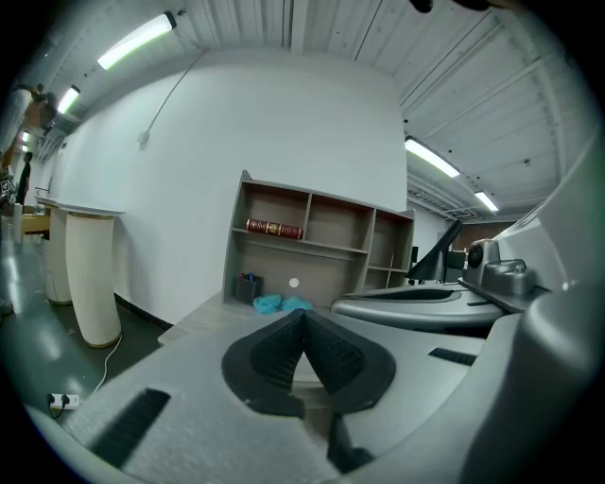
Looking through the camera, the book at (275, 229) is about 54.1 cm away.
Out of the surface at (261, 195) and the surface at (401, 323), closest to the camera is the surface at (401, 323).
The distance separating the surface at (431, 234) and the book at (275, 229) is roughly 388.5 cm.
The camera sees the surface at (267, 275) at a depth of 70.7 cm.
